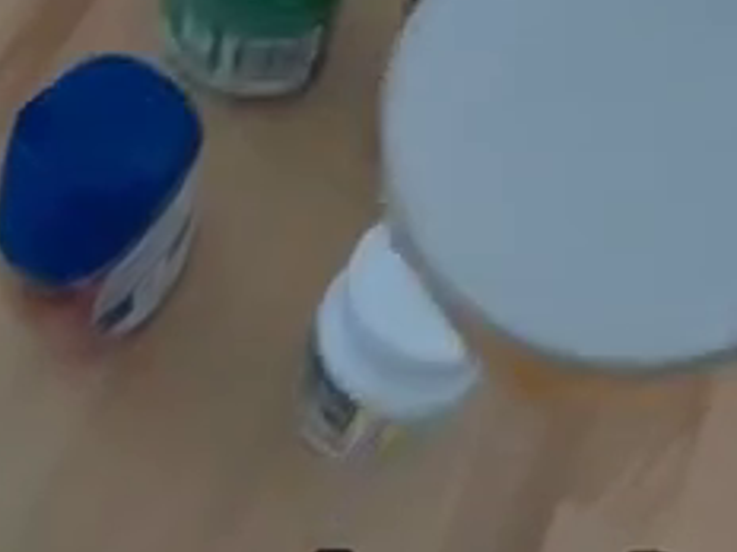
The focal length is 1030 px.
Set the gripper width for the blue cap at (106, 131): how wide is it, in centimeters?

It measures about 4.1 centimeters.

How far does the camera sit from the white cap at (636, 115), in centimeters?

Roughly 9.3 centimeters from the viewpoint.

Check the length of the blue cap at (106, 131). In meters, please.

around 0.063 meters

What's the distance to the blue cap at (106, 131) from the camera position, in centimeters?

About 25.7 centimeters.

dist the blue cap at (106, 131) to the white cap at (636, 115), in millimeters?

Close to 196 millimeters.

